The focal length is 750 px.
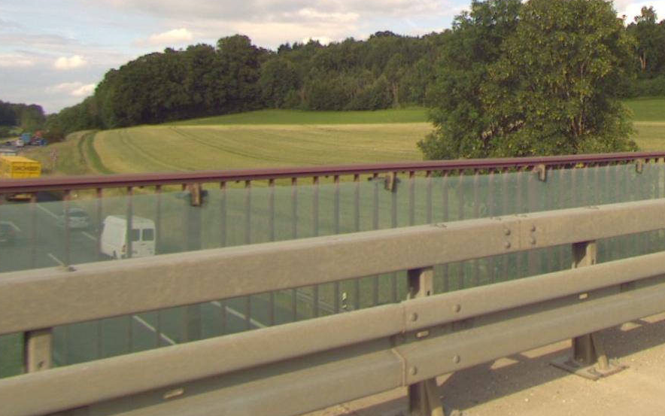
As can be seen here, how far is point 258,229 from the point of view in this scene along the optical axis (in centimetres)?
5078

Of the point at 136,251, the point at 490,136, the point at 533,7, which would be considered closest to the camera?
the point at 533,7

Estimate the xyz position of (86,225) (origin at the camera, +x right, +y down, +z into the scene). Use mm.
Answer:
(-17874, 1004, 59174)

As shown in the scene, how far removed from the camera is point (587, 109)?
32.3 m

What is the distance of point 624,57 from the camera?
107ft

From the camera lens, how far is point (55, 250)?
1972 inches

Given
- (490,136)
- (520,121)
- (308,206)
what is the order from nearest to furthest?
1. (490,136)
2. (520,121)
3. (308,206)

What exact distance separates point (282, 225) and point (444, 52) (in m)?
20.0

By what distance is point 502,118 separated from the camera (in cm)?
3661

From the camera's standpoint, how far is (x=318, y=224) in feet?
186

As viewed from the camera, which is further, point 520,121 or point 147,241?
point 147,241

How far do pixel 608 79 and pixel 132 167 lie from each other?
36.2 meters

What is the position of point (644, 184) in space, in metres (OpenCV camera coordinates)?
(2.43, -0.16, 5.57)

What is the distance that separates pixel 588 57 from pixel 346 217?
28993mm

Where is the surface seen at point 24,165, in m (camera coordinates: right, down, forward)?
(-29.92, -4.41, 78.97)

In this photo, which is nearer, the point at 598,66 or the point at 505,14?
the point at 598,66

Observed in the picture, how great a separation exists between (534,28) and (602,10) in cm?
327

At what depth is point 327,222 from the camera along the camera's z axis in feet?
184

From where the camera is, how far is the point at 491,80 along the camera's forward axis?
108 ft

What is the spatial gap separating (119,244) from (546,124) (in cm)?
2531

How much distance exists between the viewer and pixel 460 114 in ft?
110

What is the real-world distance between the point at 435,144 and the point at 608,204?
3160cm
